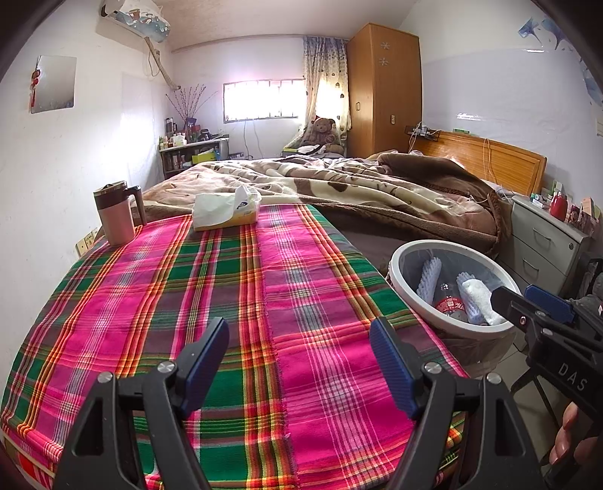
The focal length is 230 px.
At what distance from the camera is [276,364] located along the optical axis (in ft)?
0.626

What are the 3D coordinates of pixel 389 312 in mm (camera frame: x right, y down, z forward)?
(104, 61, 247)

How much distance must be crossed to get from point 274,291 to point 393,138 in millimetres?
2187

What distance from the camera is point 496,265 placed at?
311mm

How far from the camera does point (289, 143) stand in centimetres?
254.8

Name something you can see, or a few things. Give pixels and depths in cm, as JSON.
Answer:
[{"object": "plaid-covered table", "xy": [234, 301], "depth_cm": 26.7}, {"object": "tissue box", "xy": [225, 211], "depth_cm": 43.1}, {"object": "bed", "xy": [358, 188], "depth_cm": 78.9}, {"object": "mug", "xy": [115, 211], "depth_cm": 37.2}, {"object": "wardrobe", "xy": [385, 91], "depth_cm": 162.9}]

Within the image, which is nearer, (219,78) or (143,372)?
(143,372)

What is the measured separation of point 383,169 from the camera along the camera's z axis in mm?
1233

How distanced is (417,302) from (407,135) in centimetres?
221.5

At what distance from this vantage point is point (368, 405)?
0.498ft

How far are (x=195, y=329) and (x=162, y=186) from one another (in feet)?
3.012

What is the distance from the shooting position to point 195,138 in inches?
87.22

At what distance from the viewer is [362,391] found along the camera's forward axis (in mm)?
163

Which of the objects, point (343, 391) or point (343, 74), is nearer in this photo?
point (343, 391)

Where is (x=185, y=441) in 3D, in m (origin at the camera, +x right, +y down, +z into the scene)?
(-0.030, 0.049, 0.042)

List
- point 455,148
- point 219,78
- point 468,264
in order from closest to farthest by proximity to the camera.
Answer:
point 468,264, point 455,148, point 219,78

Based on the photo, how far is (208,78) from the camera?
1.978 metres

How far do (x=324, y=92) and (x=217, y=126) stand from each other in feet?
4.352
